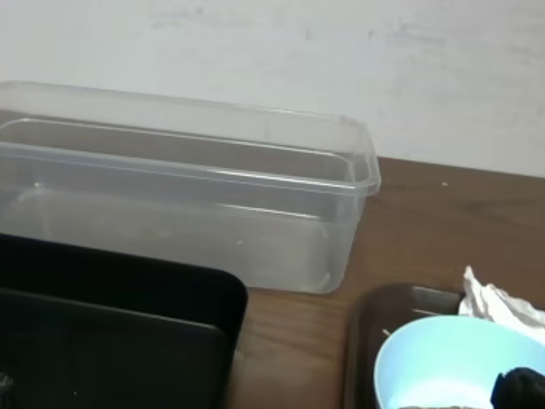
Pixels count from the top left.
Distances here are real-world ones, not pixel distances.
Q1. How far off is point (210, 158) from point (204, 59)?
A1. 18.3 centimeters

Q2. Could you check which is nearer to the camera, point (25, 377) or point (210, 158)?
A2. point (25, 377)

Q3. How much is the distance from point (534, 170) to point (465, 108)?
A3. 12.2 centimeters

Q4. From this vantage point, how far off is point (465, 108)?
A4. 58.9 centimeters

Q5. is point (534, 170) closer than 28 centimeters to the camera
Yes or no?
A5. no

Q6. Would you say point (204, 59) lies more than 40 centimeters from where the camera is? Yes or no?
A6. yes

